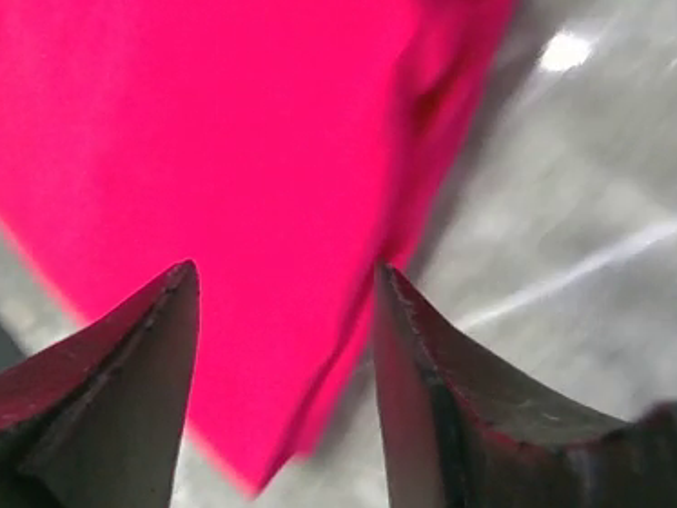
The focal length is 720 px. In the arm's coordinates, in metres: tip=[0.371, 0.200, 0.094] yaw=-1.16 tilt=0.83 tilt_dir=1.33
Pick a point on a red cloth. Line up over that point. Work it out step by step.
Red cloth: at (227, 69)
Going straight down, the gripper lands at: (473, 172)
Offset right in the image ~ -0.077 m
Offset up in the image ~ 0.021 m
Image right, in the arm's axes = (cos(yaw), sin(yaw)) = (cos(-1.16), sin(-1.16)) = (0.399, -0.917)
Image up, in the arm's axes = (-sin(yaw), cos(yaw)) = (0.917, 0.399)
Move = offset right * image right + offset up * image up = -0.077 * (0.399, -0.917) + 0.021 * (0.917, 0.399) = (-0.011, 0.079) m
New position = tip + move = (0.371, 0.200) + (-0.011, 0.079) = (0.360, 0.279) m
Length of the move = sqrt((-0.011)**2 + 0.079**2) = 0.080 m
Already lined up (within 0.02 m)? 0.080 >= 0.02, so no
